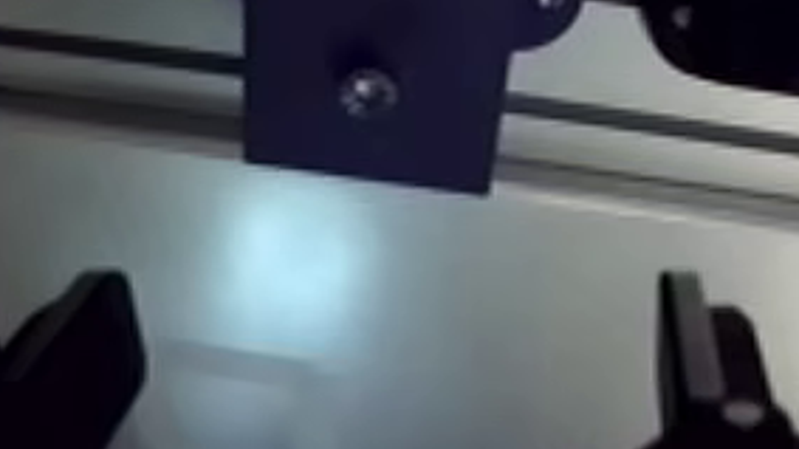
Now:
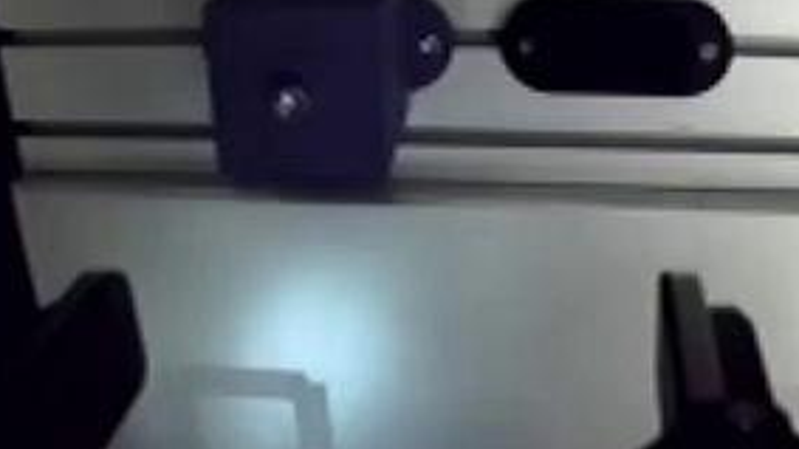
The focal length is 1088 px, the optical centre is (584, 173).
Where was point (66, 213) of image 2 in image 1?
[18, 153]
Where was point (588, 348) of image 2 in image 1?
hidden
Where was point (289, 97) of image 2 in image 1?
[366, 84]
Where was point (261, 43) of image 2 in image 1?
out of view
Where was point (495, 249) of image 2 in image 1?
[582, 252]
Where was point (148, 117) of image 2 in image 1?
[134, 35]
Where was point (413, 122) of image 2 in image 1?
[512, 89]
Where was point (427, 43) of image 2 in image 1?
out of view
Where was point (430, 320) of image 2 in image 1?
[481, 321]
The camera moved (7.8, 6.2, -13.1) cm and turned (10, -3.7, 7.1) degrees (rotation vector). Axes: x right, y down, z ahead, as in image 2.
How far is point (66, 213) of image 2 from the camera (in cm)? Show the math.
Same point in image 1: (18, 153)
Lens distortion: too large to triangulate
Depth by eye: about 51.8 cm
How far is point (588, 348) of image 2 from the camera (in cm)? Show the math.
Same point in image 1: hidden, so can't triangulate
Depth by eye: about 55.8 cm
